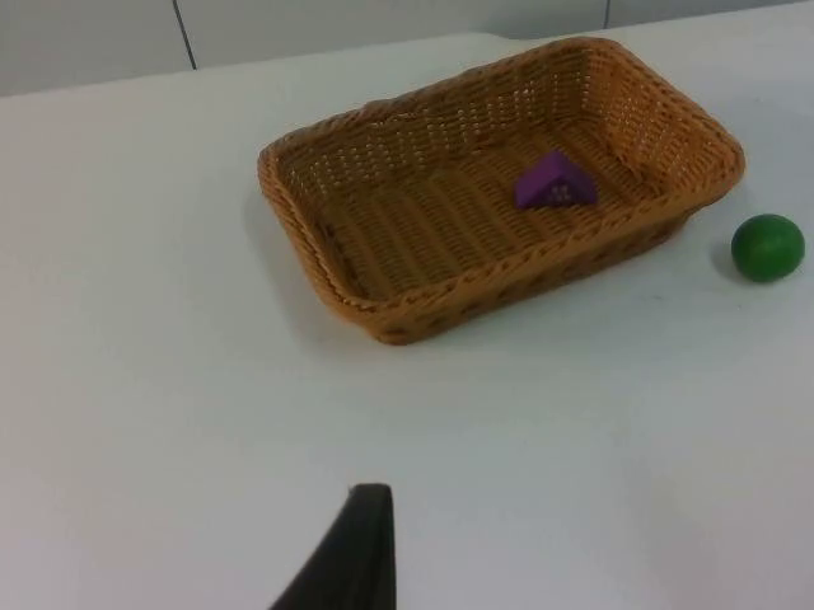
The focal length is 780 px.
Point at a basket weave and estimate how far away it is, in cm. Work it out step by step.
Pixel: (388, 193)
Edges: (300, 257), (695, 105)
Apparent size = sqrt((695 - 300)^2 + (257 - 105)^2) = 423 px
Actual size: about 30.3 cm
Depth = focal length * actual size / apparent size = 780 * 30.3 / 423 = 55.9 cm
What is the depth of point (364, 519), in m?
0.13
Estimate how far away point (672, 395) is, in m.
0.48
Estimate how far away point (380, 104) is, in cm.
59.1
